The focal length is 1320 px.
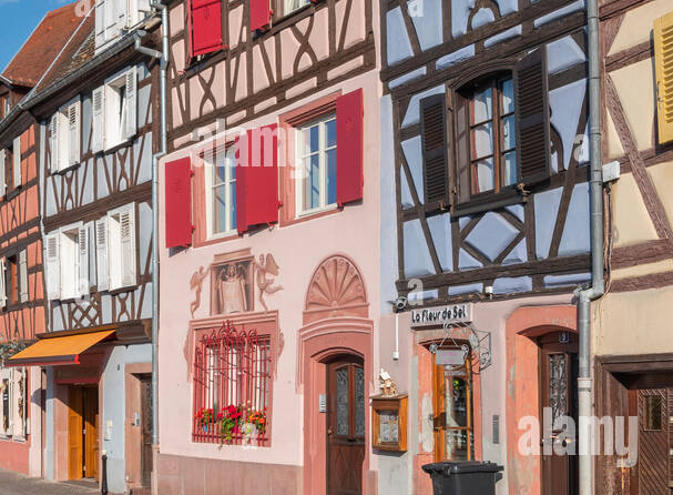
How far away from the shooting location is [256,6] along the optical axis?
19.4 metres

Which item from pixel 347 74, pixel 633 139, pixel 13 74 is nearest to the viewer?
pixel 633 139

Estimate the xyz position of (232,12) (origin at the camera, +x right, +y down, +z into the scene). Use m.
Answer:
(-1.61, -3.63, 20.26)

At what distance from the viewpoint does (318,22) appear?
17.9m

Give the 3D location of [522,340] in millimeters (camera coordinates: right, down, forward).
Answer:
(1923, 956, 13885)

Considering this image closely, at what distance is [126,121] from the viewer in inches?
959

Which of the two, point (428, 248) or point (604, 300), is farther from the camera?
point (428, 248)

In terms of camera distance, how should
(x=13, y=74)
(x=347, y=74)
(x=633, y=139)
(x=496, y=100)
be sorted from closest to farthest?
(x=633, y=139) < (x=496, y=100) < (x=347, y=74) < (x=13, y=74)

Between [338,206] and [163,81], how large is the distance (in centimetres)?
630

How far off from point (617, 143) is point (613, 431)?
8.69 ft

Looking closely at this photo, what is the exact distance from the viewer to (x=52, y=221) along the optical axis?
1103 inches

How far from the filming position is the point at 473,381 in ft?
48.0

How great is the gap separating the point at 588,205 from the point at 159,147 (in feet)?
37.0

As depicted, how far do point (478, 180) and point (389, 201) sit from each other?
1.81m

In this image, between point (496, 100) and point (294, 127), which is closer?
point (496, 100)

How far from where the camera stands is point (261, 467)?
19.0 m

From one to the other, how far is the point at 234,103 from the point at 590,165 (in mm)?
8625

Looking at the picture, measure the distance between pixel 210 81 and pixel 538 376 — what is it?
354 inches

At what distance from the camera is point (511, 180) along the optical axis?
14.0 m

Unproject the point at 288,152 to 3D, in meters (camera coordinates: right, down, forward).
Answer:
(-0.68, -1.35, 18.71)

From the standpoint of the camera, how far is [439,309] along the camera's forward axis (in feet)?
49.5

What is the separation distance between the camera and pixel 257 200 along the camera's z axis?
19048mm

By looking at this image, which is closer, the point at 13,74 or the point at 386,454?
the point at 386,454
